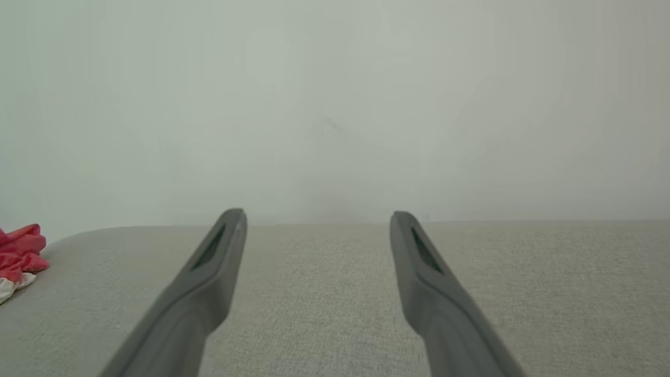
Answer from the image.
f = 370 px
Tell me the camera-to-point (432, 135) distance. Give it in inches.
about 21.7 inches
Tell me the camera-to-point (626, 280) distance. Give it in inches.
about 10.5 inches
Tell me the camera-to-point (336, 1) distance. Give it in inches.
about 19.8 inches
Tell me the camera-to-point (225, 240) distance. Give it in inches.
about 3.7 inches
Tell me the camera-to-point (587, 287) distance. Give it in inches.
about 10.5 inches
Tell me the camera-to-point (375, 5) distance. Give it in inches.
about 19.3 inches
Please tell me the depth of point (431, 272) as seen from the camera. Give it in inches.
about 3.4 inches
